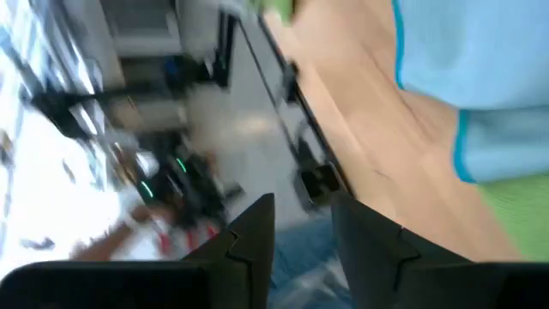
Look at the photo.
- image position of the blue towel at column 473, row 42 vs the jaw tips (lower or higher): higher
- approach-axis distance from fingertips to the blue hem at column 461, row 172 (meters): 0.04
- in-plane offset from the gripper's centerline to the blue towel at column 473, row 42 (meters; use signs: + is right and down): [+0.09, -0.06]
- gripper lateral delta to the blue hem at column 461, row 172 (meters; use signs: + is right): +0.09
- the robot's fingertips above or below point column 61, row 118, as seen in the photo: below
